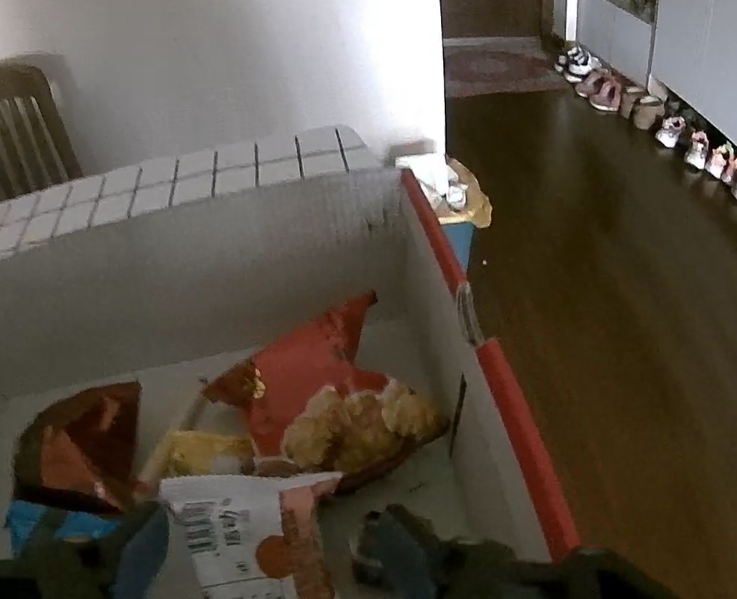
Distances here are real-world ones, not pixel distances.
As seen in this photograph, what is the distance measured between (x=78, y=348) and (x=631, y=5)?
2.628 metres

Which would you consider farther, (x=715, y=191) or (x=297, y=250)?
(x=715, y=191)

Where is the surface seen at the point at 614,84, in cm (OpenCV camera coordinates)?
(111.5, -97.5, 218.6)

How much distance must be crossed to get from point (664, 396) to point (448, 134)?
126.6 cm

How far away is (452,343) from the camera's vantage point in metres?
0.234

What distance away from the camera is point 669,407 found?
3.877 ft

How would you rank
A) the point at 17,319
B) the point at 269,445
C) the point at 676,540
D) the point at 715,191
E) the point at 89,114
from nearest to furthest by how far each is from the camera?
the point at 269,445, the point at 17,319, the point at 676,540, the point at 89,114, the point at 715,191

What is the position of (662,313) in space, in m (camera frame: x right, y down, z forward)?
(0.819, 0.010, 1.394)

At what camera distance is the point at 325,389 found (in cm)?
23.7

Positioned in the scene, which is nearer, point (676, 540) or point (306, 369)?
point (306, 369)

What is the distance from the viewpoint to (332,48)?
1106 millimetres

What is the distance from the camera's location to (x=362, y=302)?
27.8 centimetres

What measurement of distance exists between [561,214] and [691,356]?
61.7cm

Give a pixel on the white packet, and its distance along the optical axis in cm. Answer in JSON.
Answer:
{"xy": [265, 564], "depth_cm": 20.2}

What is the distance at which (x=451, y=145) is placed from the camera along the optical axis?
2.002 metres

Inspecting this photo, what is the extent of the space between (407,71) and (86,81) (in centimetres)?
69.4

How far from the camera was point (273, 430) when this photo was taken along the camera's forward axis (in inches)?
9.25

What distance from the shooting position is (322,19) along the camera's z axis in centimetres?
105.5
